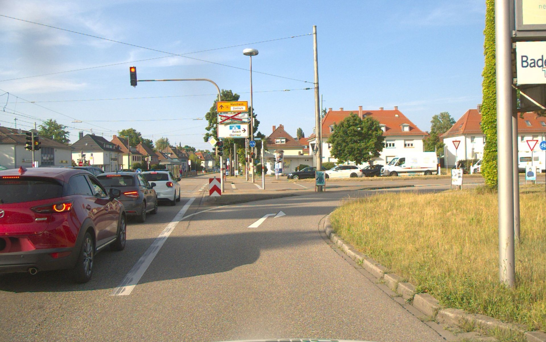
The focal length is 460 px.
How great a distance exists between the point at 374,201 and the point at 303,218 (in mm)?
3382

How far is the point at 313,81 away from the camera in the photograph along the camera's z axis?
28.5 meters

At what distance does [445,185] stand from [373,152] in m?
39.2

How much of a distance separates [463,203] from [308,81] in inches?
570

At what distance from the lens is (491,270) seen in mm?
5946

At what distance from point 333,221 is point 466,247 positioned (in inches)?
183

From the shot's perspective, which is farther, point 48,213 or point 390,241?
point 390,241

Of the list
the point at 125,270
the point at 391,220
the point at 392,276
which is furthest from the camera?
the point at 391,220

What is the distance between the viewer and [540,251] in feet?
24.0

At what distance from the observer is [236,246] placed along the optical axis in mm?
9243

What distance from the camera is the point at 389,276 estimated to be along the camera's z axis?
638cm

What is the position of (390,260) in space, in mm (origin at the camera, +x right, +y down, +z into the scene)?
(1692, 1320, 6902)

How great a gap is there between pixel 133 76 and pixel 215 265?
23.9 metres

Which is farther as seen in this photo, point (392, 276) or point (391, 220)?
point (391, 220)

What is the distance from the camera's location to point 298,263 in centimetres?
759

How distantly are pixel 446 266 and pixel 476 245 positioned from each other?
170 centimetres

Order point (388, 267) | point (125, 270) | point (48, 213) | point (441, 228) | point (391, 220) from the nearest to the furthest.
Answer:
point (48, 213), point (388, 267), point (125, 270), point (441, 228), point (391, 220)

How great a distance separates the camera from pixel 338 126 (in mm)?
71134

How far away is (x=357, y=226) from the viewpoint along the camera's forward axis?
10.0 metres

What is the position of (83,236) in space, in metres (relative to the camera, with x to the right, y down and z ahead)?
(-2.50, 0.84, 5.92)

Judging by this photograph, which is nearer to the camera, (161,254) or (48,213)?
(48,213)

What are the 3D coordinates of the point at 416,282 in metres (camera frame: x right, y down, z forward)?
(1.76, 1.37, 5.82)

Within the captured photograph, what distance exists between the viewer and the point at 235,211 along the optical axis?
16.9 meters
